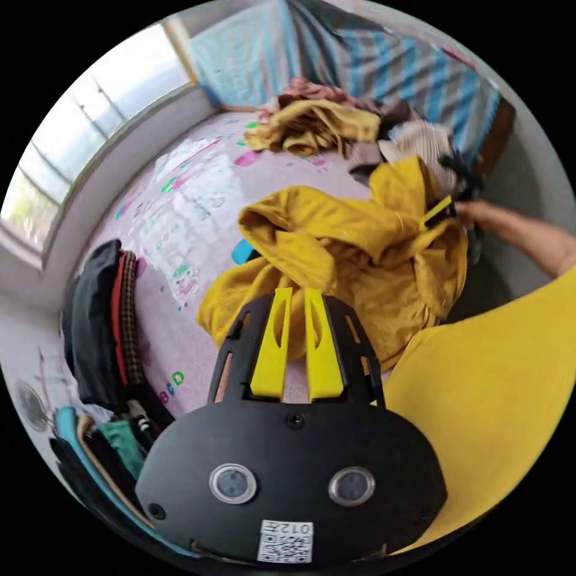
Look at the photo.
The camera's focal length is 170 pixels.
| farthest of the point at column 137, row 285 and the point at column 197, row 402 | The point at column 137, row 285 |
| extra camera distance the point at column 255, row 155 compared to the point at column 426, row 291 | 29.7 cm |
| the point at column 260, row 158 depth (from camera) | 63.9 cm |
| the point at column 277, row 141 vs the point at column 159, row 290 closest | The point at column 159, row 290 |
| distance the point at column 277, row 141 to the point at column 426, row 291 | 86.3 cm |
